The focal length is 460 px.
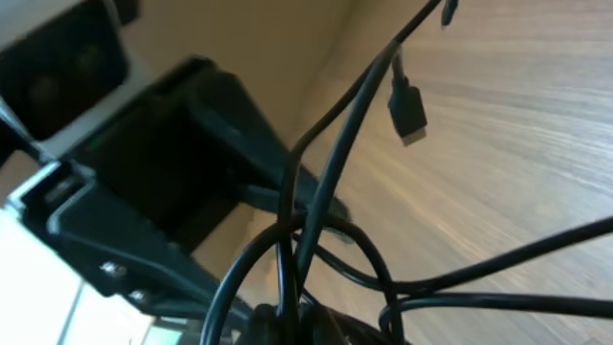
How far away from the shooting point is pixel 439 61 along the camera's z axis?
566 mm

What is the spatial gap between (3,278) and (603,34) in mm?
2743

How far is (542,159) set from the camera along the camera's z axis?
1.260 feet

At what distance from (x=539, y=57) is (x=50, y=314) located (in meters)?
2.720

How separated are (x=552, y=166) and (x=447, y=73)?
206 mm

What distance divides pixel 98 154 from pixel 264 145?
2.43 inches

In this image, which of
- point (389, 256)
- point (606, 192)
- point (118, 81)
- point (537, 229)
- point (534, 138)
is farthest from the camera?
point (389, 256)

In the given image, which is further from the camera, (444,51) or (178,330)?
(178,330)

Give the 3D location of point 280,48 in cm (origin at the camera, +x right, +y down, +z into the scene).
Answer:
(-5.1, -24.1, 88.8)

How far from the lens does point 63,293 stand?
7.968ft

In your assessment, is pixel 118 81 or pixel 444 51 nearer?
pixel 118 81

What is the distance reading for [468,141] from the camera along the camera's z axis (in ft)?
1.551

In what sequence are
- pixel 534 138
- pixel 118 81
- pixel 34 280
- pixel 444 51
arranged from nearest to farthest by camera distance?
pixel 118 81 < pixel 534 138 < pixel 444 51 < pixel 34 280

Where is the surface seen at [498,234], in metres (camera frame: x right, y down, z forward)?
(0.165, 0.053, 0.400)

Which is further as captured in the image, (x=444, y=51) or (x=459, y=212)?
(x=444, y=51)

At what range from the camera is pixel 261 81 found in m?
0.901

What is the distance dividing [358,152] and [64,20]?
568 mm

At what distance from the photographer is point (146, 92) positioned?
0.617 feet

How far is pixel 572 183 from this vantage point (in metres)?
0.354

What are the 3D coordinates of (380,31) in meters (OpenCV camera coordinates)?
(0.120, -0.227, 0.736)

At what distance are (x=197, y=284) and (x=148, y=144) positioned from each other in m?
0.064

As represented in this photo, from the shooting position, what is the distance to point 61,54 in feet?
0.430

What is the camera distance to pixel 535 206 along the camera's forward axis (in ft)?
1.236
